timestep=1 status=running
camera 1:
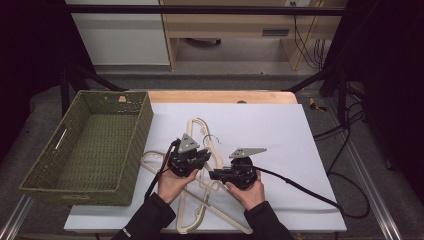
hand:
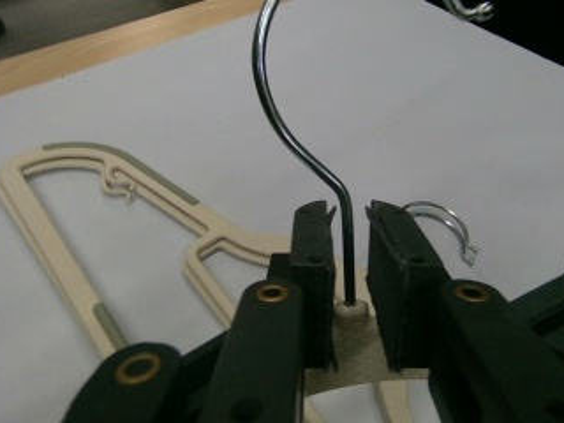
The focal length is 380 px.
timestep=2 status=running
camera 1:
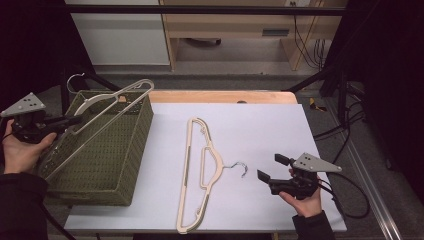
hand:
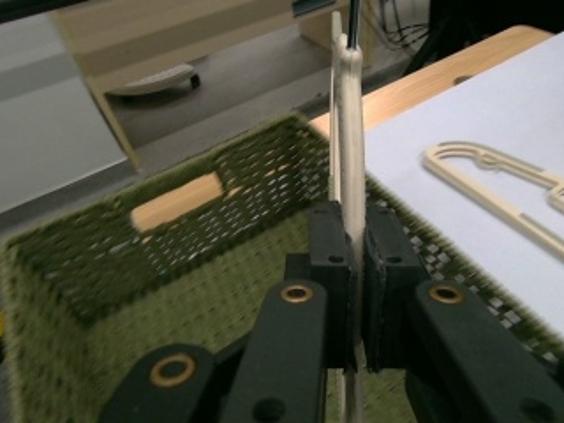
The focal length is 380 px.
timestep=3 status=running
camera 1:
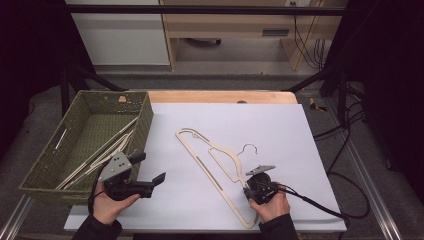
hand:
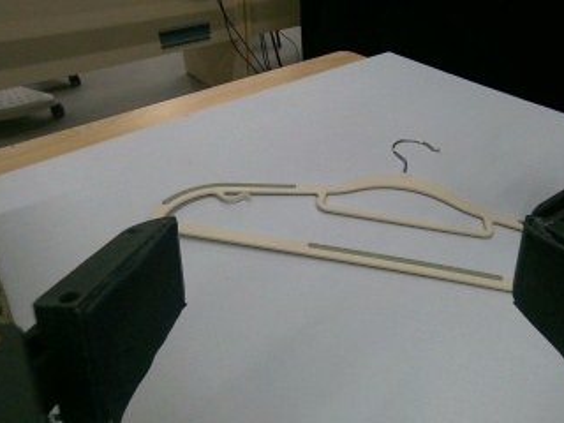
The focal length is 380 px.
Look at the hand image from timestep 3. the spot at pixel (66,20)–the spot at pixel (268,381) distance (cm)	140
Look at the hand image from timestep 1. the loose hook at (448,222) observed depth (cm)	25
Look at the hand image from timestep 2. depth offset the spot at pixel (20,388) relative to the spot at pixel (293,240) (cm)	-19
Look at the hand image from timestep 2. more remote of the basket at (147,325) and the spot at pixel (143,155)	spot at pixel (143,155)
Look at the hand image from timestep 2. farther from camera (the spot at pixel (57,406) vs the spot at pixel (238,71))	spot at pixel (238,71)
